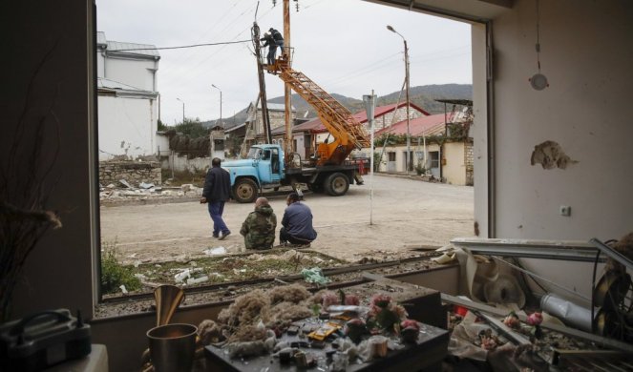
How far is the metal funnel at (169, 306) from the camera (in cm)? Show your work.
Edges: (166, 284), (166, 324)
True span ≈ 26.1 cm
Apparent span = 324 − 284 = 40 px
Focal length ≈ 440 px
Distance from the camera = focal length × true span ÷ apparent span = 440 × 26.1 ÷ 40 = 287.1 cm
